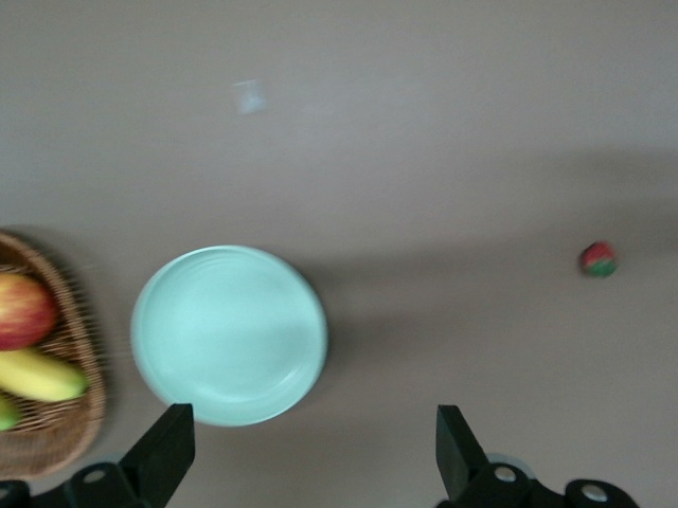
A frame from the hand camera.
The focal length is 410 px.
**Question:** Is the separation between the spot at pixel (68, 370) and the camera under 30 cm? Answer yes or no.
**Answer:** No.

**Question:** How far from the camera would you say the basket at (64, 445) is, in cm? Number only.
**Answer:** 44.9

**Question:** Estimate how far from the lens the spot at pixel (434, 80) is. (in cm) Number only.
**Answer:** 40.7

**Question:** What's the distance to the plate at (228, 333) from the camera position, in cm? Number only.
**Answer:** 44.8

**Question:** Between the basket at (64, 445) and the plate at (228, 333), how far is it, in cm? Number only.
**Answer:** 22.0

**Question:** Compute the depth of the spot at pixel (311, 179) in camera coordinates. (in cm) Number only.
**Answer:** 42.4

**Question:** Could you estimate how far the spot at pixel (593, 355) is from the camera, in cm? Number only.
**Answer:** 46.2

